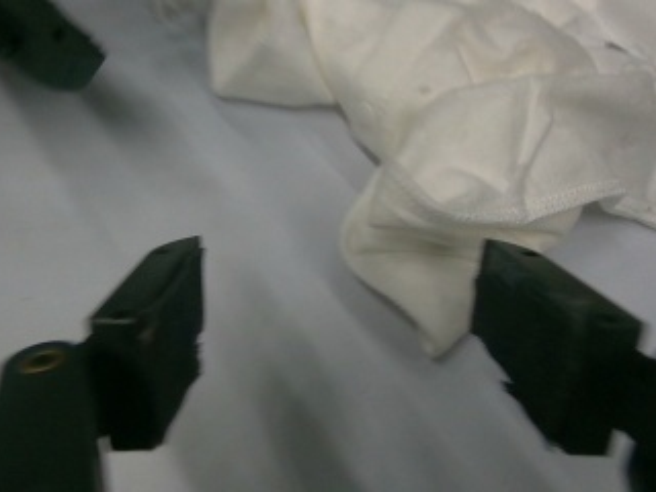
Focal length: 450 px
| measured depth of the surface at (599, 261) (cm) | 16 |
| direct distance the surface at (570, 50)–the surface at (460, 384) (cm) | 11 |
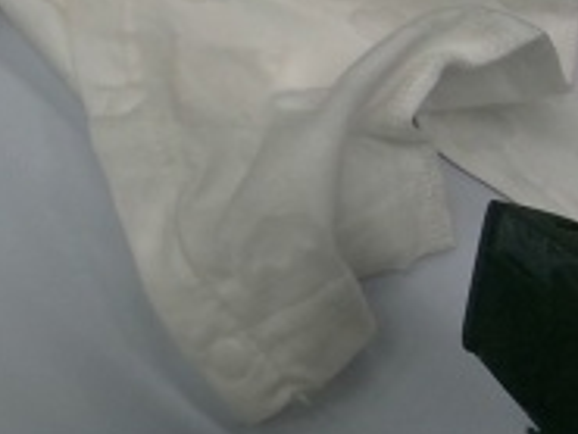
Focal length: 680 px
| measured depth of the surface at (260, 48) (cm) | 19 |
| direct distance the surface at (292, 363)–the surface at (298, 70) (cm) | 8 |
